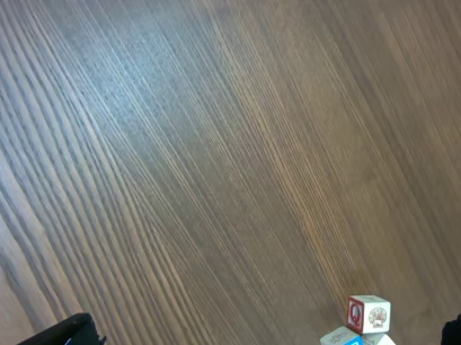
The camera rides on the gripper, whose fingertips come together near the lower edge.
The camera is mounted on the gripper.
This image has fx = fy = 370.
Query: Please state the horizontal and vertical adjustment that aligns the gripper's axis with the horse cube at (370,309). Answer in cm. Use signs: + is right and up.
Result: (+9.0, -17.3)
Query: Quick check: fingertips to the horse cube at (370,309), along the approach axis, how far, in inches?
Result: 7.8
